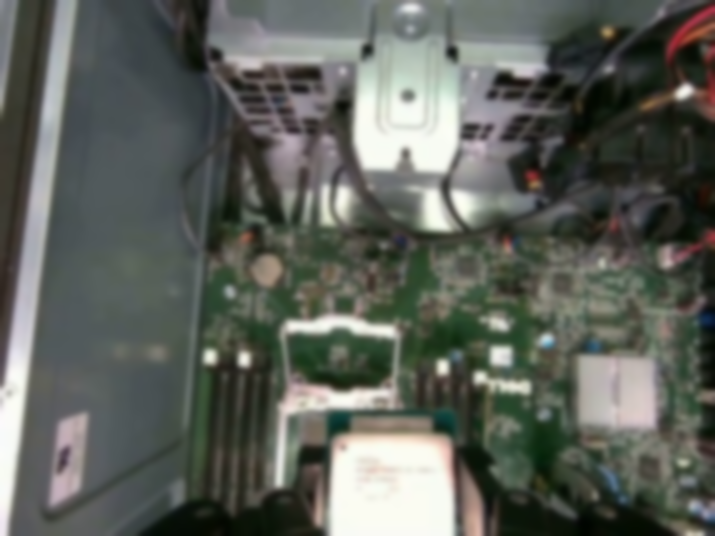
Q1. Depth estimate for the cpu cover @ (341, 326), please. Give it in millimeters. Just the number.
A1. 273

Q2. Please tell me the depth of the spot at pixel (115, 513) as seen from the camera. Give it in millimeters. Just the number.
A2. 195

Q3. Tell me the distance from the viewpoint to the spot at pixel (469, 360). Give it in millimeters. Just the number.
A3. 267

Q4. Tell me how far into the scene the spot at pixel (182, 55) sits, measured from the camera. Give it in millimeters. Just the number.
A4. 228

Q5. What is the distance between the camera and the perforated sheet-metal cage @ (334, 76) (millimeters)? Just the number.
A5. 220

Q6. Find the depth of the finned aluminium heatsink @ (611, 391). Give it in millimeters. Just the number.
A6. 248

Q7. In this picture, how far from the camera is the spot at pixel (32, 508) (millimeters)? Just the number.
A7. 147

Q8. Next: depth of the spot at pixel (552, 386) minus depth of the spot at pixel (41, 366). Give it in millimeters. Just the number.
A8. 127

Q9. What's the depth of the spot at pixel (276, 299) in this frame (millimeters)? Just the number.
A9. 277

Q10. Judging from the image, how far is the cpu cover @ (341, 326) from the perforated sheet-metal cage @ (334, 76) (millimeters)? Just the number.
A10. 142

